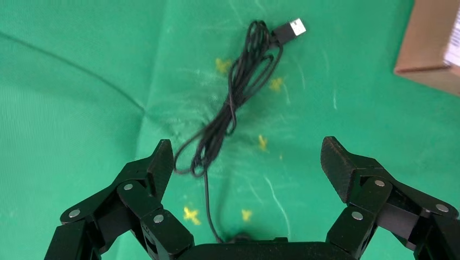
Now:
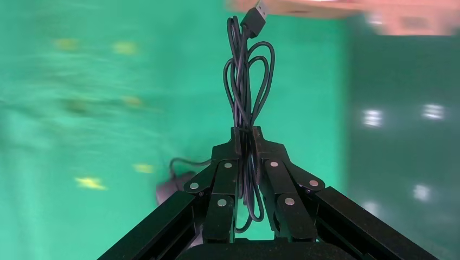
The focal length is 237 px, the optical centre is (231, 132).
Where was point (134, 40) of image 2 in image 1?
[290, 80]
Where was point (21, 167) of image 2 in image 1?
hidden
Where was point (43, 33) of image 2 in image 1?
[211, 51]
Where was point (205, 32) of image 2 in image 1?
[361, 90]
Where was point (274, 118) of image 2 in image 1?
hidden
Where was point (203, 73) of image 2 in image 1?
[341, 132]
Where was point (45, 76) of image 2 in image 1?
[196, 94]
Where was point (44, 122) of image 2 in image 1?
[176, 141]
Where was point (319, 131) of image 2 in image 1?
hidden
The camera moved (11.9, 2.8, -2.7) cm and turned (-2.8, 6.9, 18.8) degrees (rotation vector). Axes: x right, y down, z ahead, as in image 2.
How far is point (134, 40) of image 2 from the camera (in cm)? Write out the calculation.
In image 1: (290, 80)
Lens distortion: small
Corrected for the turn = (290, 80) rotated by (2.8, -6.9, -18.8) degrees = (240, 57)
Parallax in x = 240 − 134 = 106 px
Pixels from centre = 240 − 231 = 9 px
Depth = (focal length × move right − pixels from centre × move ahead) / parallax = (237 × 11.9 − 9 × (-2.7)) / 106 = (2820.3 − (-24.3)) / 106 = 2844.6 / 106 = 26.8 cm
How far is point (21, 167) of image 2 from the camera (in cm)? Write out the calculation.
In image 1: hidden, so can't triangulate
Estimated depth ≈ 23.6 cm
